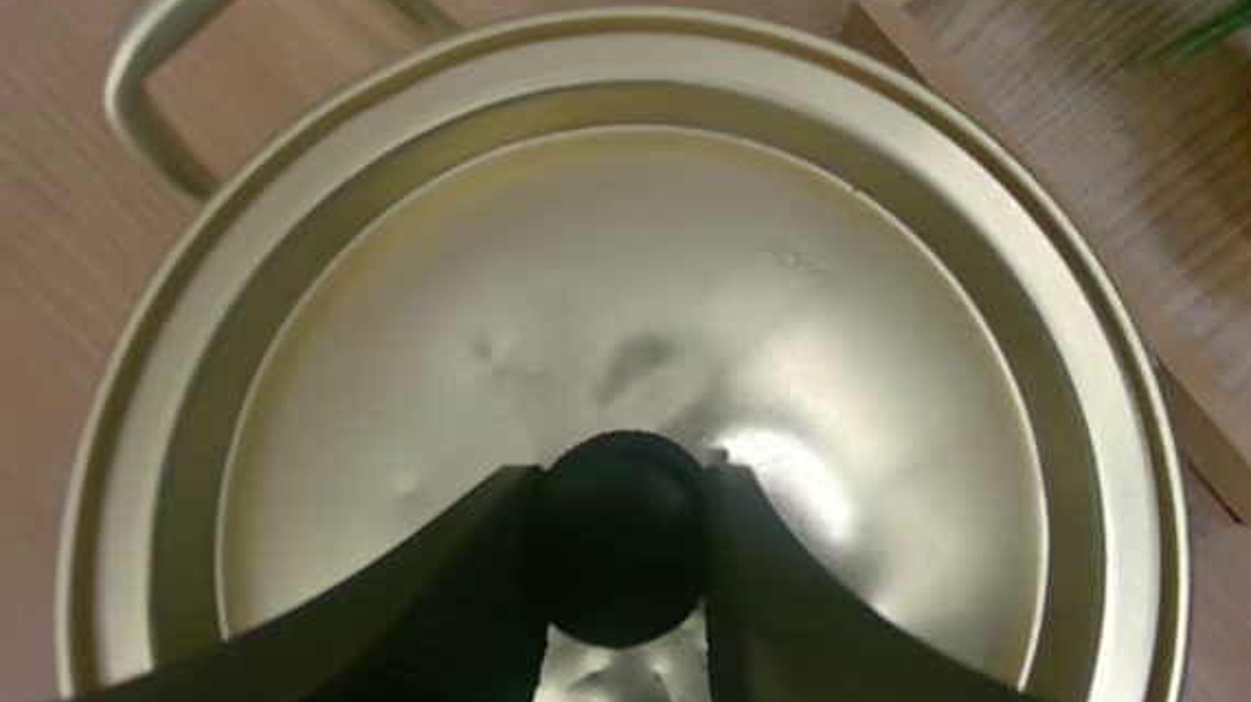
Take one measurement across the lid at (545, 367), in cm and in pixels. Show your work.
Real span: about 17.1 cm
Opposite edges: (131, 325), (1166, 431)
Apparent span = sqrt((1166 - 131)^2 + (431 - 325)^2) = 1040 px
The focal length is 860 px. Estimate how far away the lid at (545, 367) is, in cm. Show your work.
Depth = focal length * real span / apparent span = 860 * 17.1 / 1040 = 14.1 cm
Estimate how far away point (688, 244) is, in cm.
14.7
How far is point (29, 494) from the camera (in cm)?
20.8
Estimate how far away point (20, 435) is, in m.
0.210
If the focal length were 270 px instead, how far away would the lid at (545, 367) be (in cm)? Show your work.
Depth = focal length * real span / apparent span = 270 * 17.1 / 1040 = 4.4 cm
